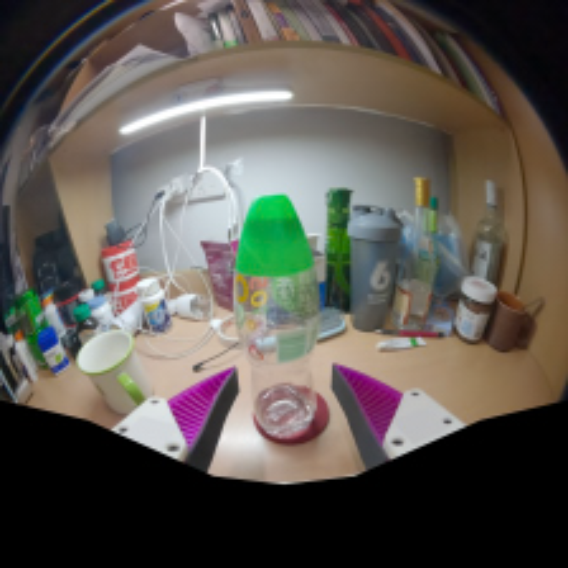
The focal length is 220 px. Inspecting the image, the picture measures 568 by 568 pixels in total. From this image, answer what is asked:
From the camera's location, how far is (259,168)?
539 millimetres

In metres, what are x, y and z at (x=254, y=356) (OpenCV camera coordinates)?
(-0.021, 0.052, 0.152)

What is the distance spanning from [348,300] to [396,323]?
116 mm

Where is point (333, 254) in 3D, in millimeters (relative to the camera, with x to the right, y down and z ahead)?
(96, -55, 424)

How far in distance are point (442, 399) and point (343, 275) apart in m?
0.301

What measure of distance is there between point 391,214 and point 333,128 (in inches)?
14.30

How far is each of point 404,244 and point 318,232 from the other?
0.273 m

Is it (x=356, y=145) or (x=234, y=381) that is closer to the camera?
(x=234, y=381)

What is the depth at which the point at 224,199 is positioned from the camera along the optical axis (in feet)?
1.872

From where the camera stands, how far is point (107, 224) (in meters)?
0.391

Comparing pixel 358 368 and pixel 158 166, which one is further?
pixel 158 166

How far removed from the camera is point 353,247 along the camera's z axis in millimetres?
351

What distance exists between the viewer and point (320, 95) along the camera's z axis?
1.027ft

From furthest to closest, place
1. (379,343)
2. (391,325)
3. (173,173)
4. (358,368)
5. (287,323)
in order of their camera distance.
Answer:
(173,173) → (391,325) → (379,343) → (358,368) → (287,323)

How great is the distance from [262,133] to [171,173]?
0.292m

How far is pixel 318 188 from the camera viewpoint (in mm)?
555

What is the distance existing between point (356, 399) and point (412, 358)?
0.873ft

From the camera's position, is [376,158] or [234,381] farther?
[376,158]

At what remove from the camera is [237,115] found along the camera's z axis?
478mm

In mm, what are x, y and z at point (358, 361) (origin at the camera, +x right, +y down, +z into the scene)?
(115, 121, 316)

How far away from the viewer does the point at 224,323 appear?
429mm

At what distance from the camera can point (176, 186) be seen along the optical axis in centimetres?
47.9

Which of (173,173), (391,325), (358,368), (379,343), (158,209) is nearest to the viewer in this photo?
(358,368)
